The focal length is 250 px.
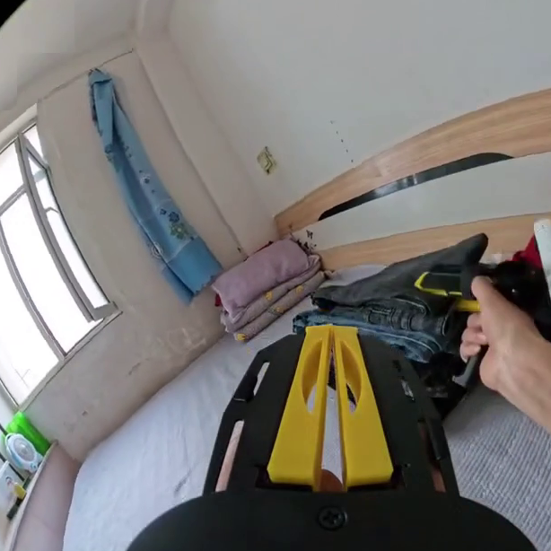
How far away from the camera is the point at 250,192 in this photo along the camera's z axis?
2.210 metres

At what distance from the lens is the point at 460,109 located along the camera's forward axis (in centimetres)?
64.4

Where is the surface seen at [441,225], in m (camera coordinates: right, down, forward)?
(0.680, -0.238, 0.917)

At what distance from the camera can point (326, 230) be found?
1652mm

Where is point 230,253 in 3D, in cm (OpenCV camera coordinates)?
(-38.9, -19.1, 219.8)

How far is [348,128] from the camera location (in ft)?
3.702

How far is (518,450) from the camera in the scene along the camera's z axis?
0.796 ft

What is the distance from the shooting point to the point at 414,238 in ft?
3.509

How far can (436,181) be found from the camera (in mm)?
856

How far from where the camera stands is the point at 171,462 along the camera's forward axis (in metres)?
0.907

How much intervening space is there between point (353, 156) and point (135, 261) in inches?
69.12

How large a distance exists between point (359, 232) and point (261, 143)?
103.6cm

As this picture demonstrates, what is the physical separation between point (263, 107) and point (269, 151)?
32.4cm

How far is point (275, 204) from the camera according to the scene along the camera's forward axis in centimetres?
209.1

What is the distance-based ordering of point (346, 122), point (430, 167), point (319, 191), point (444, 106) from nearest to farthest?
point (444, 106)
point (430, 167)
point (346, 122)
point (319, 191)

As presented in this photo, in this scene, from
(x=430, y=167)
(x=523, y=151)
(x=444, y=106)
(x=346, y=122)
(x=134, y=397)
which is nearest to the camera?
(x=523, y=151)

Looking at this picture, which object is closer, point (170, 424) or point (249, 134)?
point (170, 424)

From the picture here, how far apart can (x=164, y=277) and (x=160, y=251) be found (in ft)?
0.683

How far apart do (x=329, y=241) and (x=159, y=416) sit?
1615mm

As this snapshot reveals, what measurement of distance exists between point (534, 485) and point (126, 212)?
2562mm

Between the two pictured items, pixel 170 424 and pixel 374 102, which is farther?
pixel 170 424

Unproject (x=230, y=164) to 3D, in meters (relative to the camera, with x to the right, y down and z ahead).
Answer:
(-0.422, -0.962, 2.158)

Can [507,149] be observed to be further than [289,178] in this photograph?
No
